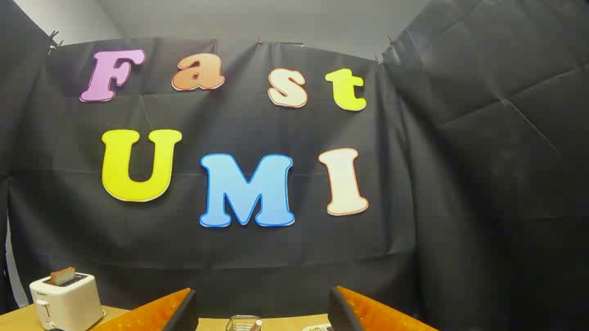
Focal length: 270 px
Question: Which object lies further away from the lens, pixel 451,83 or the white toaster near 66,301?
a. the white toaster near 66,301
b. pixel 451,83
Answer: b

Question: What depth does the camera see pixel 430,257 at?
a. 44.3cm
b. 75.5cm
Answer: b

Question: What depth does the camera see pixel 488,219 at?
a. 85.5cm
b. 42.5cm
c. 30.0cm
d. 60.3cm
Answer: d

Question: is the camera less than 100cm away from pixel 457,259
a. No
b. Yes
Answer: b

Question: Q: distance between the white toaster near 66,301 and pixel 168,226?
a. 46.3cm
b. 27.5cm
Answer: a

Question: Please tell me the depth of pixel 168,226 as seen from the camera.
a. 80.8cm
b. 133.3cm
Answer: a

